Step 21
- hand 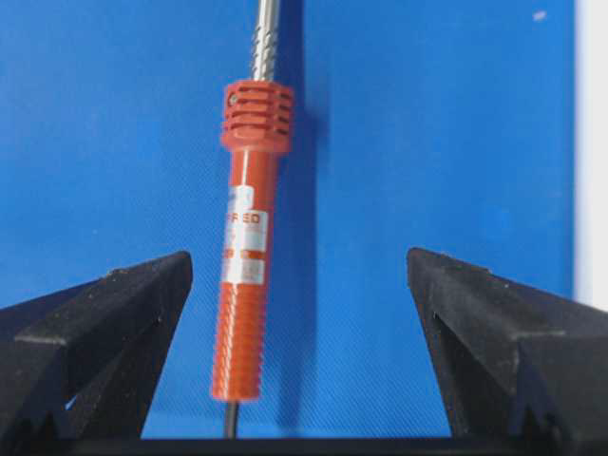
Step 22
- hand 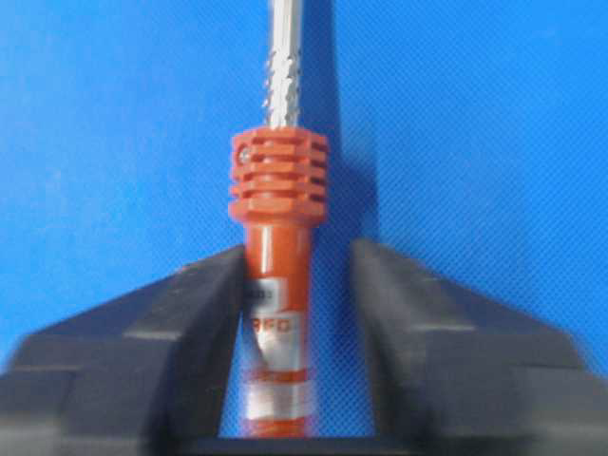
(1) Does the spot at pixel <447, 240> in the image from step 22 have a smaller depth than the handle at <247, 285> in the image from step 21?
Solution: Yes
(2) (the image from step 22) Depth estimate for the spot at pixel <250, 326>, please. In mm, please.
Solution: 145 mm
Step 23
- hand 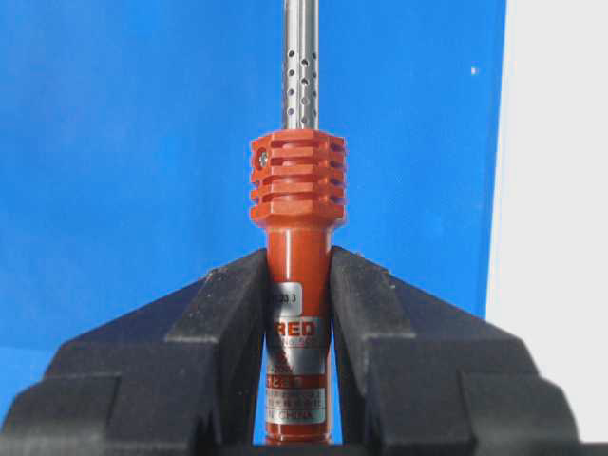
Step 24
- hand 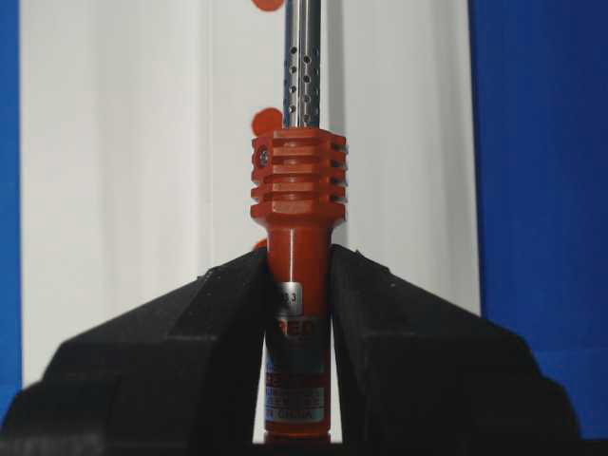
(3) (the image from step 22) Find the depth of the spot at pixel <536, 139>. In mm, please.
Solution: 149 mm
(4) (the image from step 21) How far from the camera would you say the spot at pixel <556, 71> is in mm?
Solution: 222 mm
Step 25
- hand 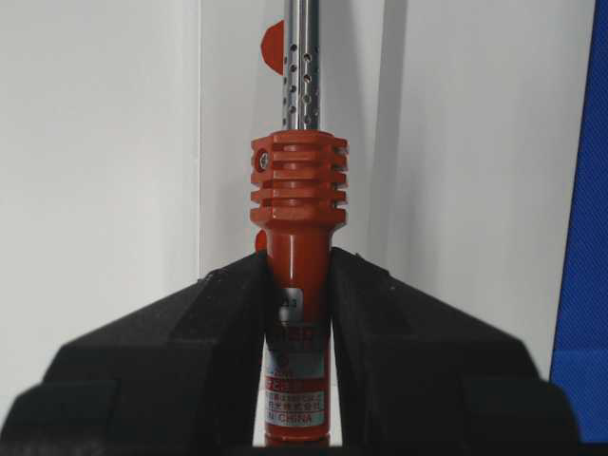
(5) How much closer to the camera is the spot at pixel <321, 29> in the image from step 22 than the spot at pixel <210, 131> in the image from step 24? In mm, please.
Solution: 137 mm
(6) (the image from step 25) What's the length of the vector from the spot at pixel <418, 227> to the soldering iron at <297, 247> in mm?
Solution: 98 mm
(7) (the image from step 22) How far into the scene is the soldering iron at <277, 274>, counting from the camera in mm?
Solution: 144 mm
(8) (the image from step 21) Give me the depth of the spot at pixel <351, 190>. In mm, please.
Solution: 229 mm
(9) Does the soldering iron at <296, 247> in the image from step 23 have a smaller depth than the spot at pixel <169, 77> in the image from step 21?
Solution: Yes
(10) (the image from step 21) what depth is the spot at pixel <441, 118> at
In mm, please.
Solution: 229 mm
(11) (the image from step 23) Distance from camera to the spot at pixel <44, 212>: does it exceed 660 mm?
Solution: No
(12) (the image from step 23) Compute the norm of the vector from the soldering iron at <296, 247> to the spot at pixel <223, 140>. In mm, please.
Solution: 172 mm
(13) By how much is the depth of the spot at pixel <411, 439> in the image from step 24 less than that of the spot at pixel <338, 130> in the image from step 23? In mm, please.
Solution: 233 mm
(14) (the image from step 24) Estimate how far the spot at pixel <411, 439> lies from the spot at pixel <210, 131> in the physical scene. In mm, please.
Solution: 250 mm
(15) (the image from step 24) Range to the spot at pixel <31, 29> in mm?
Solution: 296 mm
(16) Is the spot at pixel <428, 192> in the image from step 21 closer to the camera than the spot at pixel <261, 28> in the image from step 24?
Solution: Yes
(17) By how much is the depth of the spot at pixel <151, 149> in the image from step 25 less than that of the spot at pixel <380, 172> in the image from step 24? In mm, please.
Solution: 108 mm
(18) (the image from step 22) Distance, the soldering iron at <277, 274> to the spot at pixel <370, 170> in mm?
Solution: 37 mm
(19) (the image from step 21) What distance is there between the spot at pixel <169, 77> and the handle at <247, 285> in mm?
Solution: 96 mm
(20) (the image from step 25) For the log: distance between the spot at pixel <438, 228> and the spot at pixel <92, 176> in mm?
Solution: 127 mm
